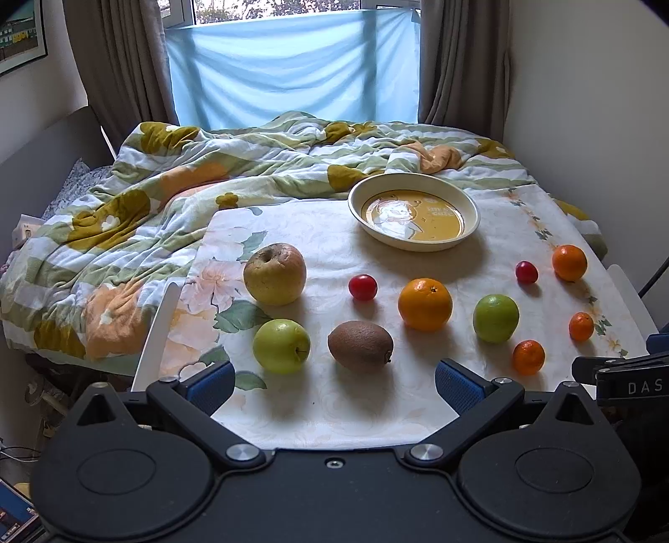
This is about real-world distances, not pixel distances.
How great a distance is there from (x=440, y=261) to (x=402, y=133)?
0.914 meters

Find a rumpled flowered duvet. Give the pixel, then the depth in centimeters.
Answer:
(167, 201), 86.8 centimeters

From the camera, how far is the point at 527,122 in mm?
1033

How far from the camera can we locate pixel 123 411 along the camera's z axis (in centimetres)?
6.9

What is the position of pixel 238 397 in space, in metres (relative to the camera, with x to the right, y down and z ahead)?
(-0.094, 0.102, 0.281)

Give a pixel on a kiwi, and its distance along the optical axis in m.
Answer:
(360, 345), 0.273 m

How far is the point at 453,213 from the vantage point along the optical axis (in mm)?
460

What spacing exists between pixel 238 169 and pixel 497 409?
3.368 ft

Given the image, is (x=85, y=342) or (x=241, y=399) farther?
(x=85, y=342)

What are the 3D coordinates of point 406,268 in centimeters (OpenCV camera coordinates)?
(9.0, -3.0, 38.9)

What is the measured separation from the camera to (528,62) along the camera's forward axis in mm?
869

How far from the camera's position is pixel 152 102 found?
110.8cm

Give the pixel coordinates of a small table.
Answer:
(334, 409)

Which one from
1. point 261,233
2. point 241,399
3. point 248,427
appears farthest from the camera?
point 261,233

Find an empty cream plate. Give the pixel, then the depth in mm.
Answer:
(413, 217), 455 mm

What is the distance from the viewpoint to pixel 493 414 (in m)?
0.072

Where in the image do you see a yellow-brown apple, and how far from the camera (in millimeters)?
(274, 274), 315 millimeters

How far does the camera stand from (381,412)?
0.873 feet

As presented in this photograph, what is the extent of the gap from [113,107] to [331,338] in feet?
5.427

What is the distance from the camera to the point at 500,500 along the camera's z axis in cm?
4.2

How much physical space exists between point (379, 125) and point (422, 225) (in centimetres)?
95.9

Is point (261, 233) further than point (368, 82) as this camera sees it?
No

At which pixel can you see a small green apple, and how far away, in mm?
[281, 346], 271 mm
